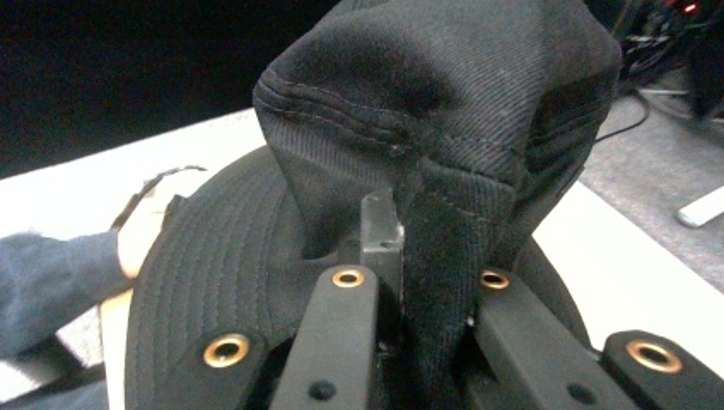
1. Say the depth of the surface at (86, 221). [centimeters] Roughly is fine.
Approximately 116 centimeters.
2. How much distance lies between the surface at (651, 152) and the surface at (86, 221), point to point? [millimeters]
Looks like 2208 millimeters.
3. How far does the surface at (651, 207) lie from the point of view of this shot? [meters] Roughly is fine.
1.41 meters from the camera.
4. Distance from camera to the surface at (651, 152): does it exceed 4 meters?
no
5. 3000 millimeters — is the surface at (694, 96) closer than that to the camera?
yes
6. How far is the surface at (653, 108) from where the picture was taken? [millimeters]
Roughly 1826 millimeters from the viewpoint.
